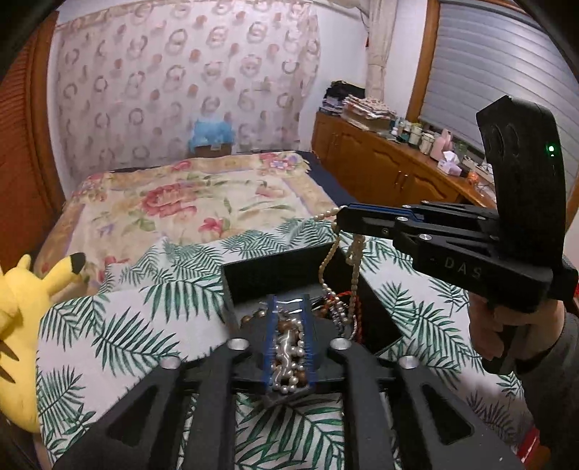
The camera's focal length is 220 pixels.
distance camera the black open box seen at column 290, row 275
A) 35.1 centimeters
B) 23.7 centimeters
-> B)
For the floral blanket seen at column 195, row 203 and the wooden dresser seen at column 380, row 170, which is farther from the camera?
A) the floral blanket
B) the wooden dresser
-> B)
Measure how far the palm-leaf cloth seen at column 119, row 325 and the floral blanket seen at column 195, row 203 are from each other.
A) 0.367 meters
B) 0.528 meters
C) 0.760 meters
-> C)
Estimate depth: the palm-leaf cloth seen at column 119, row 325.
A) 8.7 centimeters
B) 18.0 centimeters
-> B)
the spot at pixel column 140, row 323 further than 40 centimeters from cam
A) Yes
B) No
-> B)
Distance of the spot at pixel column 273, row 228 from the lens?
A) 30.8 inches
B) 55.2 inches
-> A)
